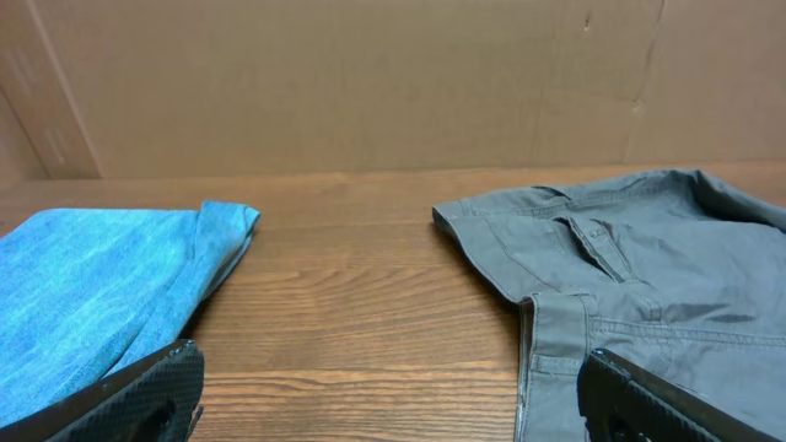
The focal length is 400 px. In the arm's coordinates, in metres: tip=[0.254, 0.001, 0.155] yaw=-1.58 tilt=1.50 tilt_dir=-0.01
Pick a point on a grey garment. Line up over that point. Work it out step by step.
Grey garment: at (634, 259)
Where the gripper would land: below the image
Offset right in the image ≈ 0.219 m
Offset up in the image ≈ 0.231 m
Image right, in the arm's axes = (cos(yaw), sin(yaw)) = (cos(-1.58), sin(-1.58)) = (-0.009, -1.000)
Image up, in the arm's axes = (-sin(yaw), cos(yaw)) = (1.000, -0.009)
Move = offset right × image right + offset up × image up = 0.219 × (-0.009, -1.000) + 0.231 × (1.000, -0.009) = (0.229, -0.221) m
New position = tip + move = (0.254, 0.001) + (0.229, -0.221) = (0.483, -0.220) m
Distance to move = √(0.229² + (-0.221)²) = 0.318 m
Lined up before moving (within 0.02 m)? 0.318 ≥ 0.02, so no
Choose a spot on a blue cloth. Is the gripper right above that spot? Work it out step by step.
Blue cloth: at (111, 270)
Where the gripper would land: below the image
Offset right in the image ≈ -0.260 m
Offset up in the image ≈ 0.226 m
Image right, in the arm's axes = (cos(yaw), sin(yaw)) = (cos(-1.58), sin(-1.58)) = (-0.009, -1.000)
Image up, in the arm's axes = (-sin(yaw), cos(yaw)) = (1.000, -0.009)
Move = offset right × image right + offset up × image up = -0.260 × (-0.009, -1.000) + 0.226 × (1.000, -0.009) = (0.228, 0.258) m
New position = tip + move = (0.254, 0.001) + (0.228, 0.258) = (0.482, 0.259) m
Distance to move = √(0.228² + 0.258²) = 0.344 m
Lined up (within 0.02 m)? 0.344 ≥ 0.02, so no
